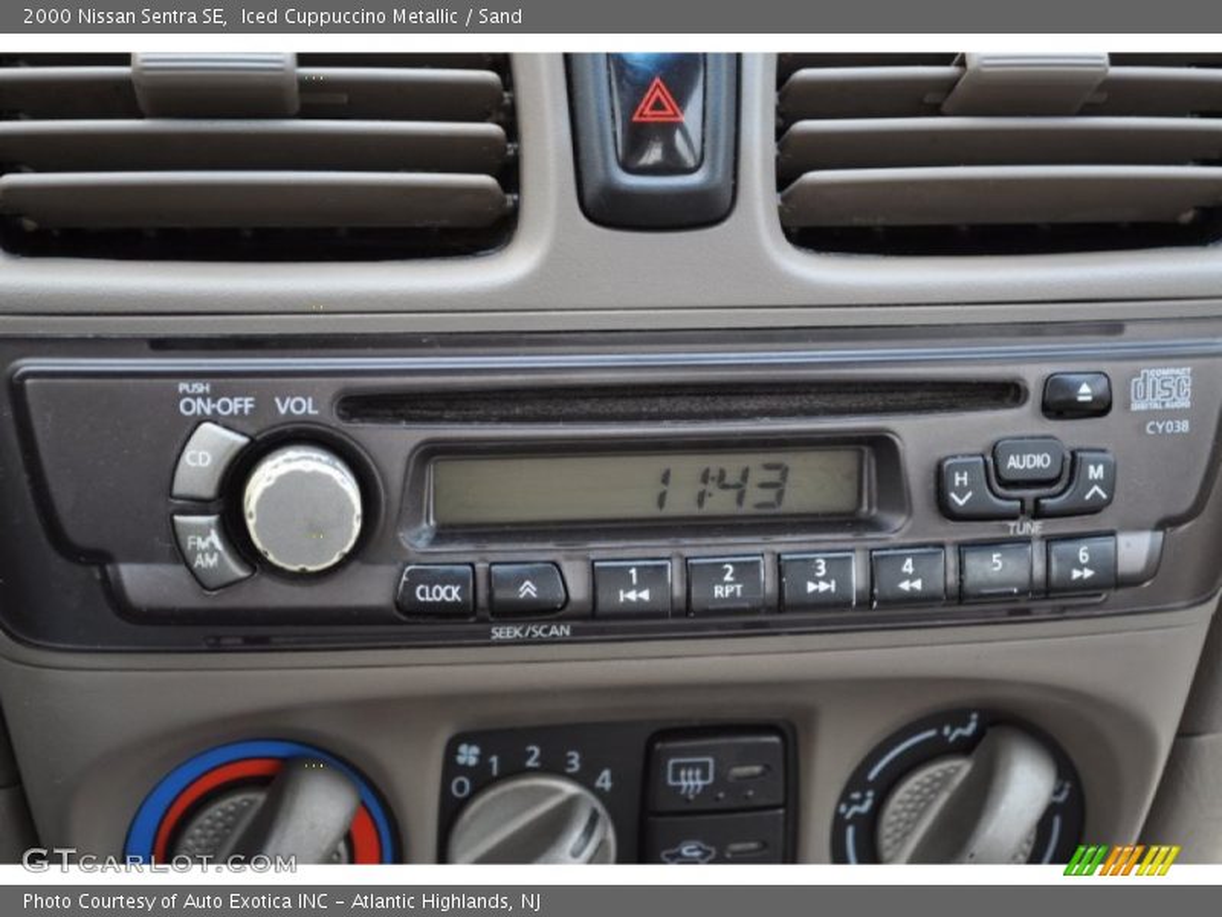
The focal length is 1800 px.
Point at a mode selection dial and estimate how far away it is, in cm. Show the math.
Pixel: (960, 795)
Edge pixels: (837, 807), (1079, 786)
Apparent span = √((1079 − 837)² + (807 − 786)²) = 243 px
True span ≈ 4.9 cm
Distance = focal length × true span / apparent span = 1800 × 4.9 / 243 = 36.3 cm
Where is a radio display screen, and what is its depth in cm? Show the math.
Pixel: (645, 488)
Edge pixels: (434, 491), (859, 482)
Apparent span = √((859 − 434)² + (491 − 482)²) = 425 px
True span ≈ 7.8 cm
Distance = focal length × true span / apparent span = 1800 × 7.8 / 425 = 33.0 cm
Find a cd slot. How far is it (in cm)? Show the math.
Pixel: (680, 399)
Edge pixels: (338, 411), (1022, 393)
Apparent span = √((1022 − 338)² + (411 − 393)²) = 684 px
True span ≈ 12.4 cm
Distance = focal length × true span / apparent span = 1800 × 12.4 / 684 = 32.6 cm
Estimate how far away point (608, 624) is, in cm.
32.8
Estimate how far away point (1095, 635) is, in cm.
35.0
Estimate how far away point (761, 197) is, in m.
0.320
